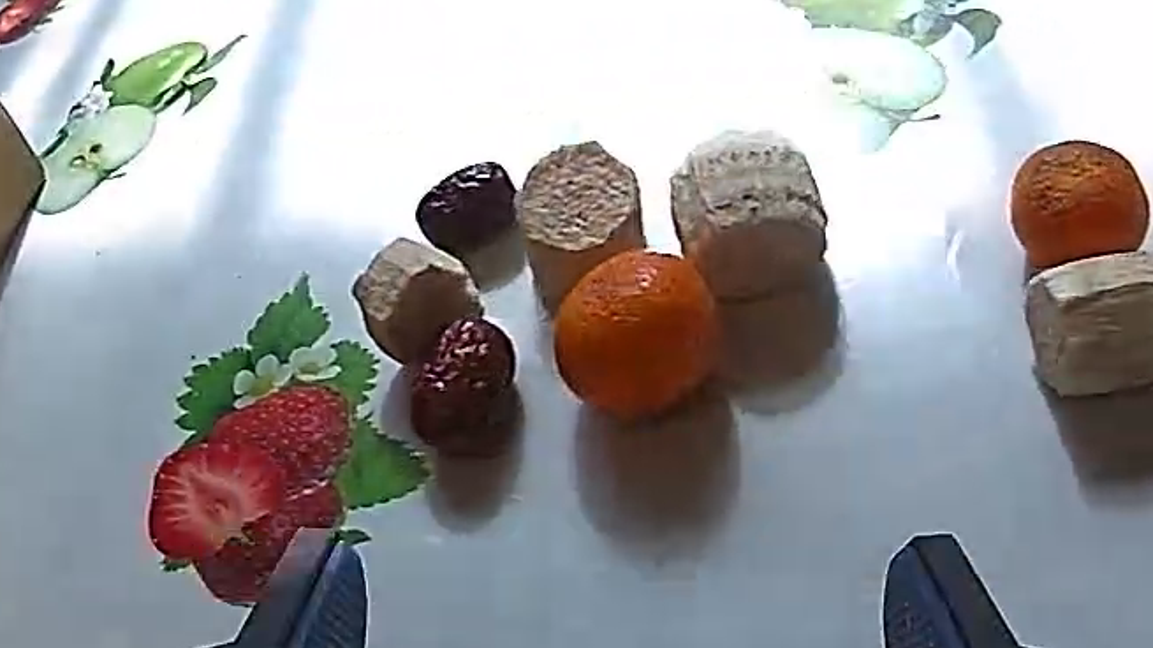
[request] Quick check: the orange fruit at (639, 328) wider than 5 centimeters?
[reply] No.
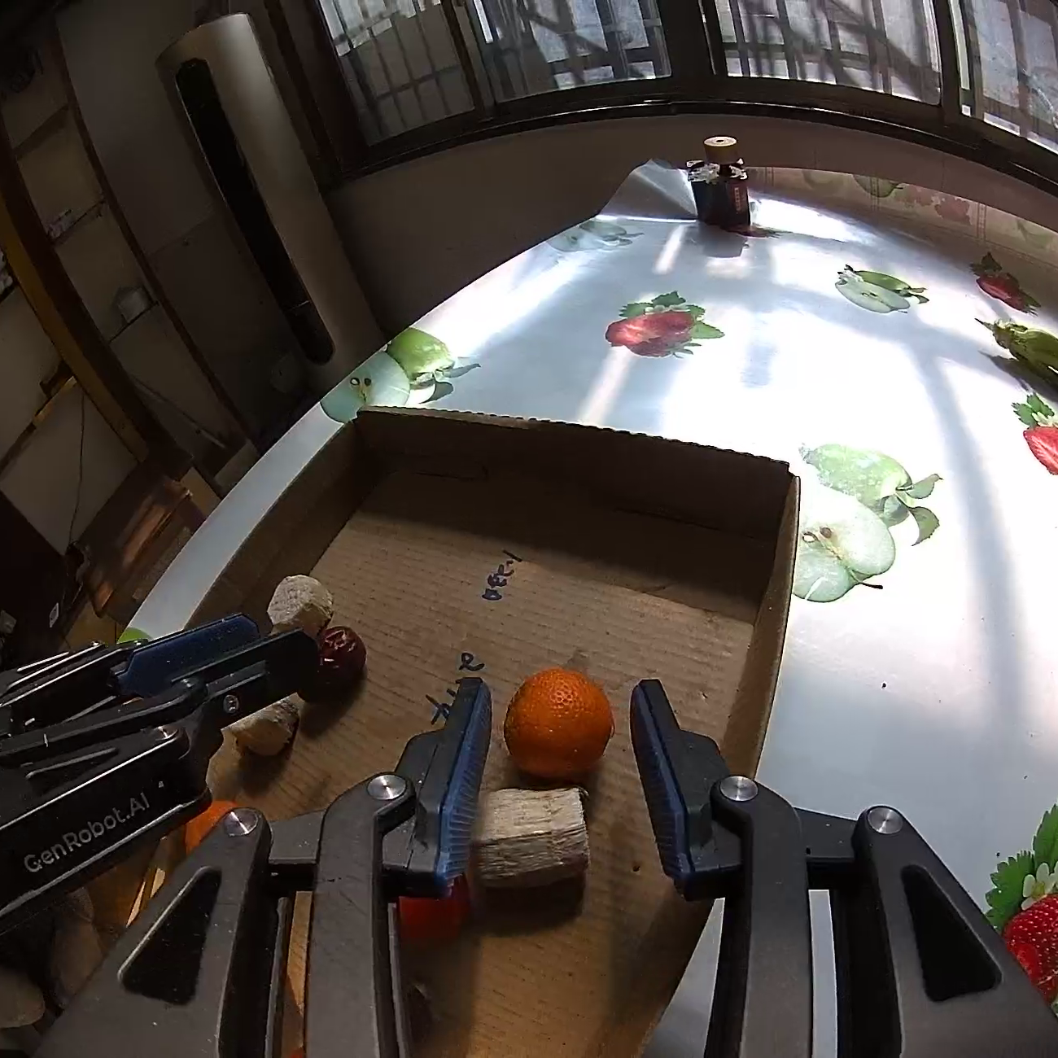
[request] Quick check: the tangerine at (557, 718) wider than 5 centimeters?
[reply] No.
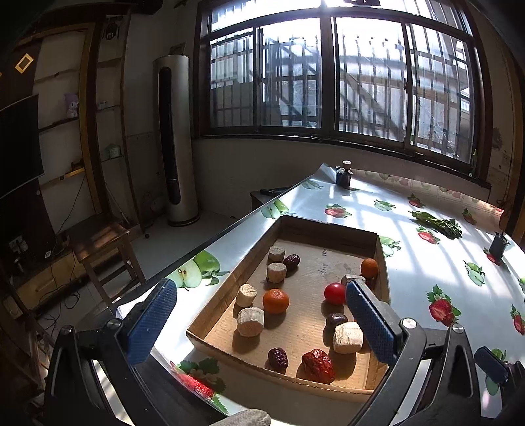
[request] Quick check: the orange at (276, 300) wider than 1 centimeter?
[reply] Yes.
